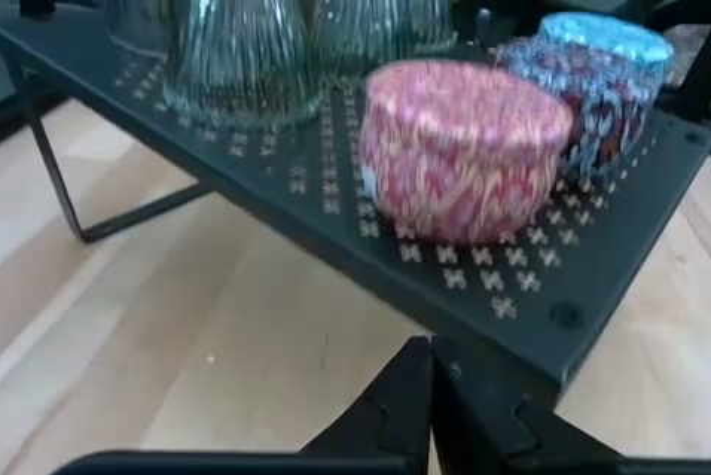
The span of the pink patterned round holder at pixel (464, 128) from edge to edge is six centimetres.
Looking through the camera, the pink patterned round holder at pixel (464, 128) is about twelve centimetres away.
